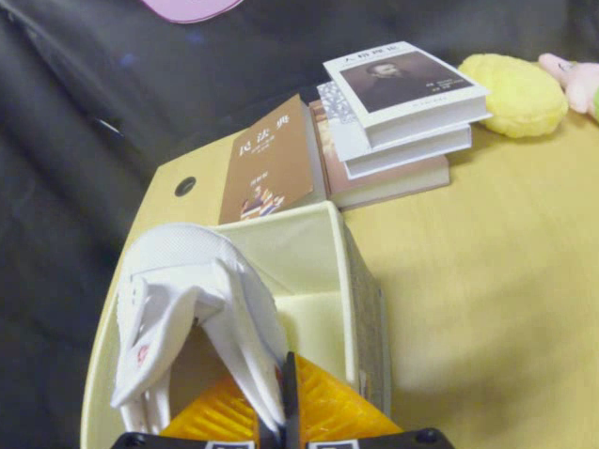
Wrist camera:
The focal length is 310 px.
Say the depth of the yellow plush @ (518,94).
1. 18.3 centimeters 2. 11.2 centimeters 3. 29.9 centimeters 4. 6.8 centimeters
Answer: 3
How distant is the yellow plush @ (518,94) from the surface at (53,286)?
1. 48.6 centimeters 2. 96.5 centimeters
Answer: 2
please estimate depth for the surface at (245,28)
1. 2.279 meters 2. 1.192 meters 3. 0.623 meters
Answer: 3
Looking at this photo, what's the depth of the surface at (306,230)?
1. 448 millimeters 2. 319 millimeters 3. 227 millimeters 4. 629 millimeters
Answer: 3
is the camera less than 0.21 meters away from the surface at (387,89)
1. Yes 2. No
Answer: 2
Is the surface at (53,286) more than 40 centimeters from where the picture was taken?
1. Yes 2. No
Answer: 1
